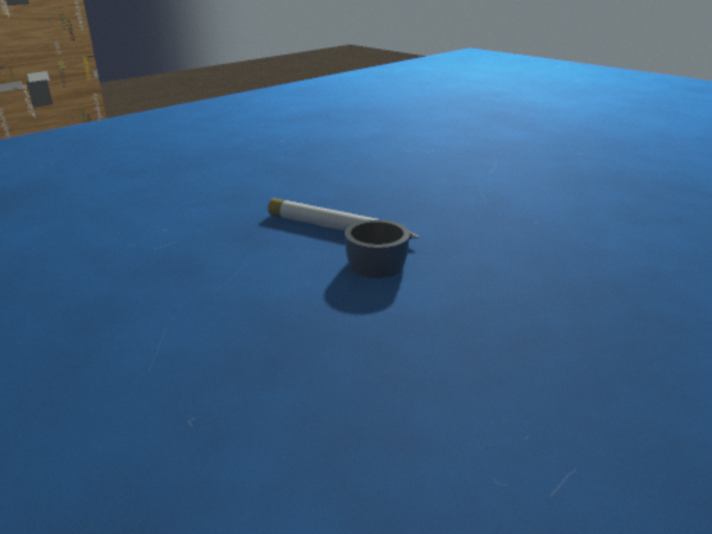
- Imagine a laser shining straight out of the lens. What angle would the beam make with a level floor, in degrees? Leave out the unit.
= 29
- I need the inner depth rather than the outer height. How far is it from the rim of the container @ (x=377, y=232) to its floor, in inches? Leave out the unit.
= 0.6
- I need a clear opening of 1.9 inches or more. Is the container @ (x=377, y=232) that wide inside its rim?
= No.
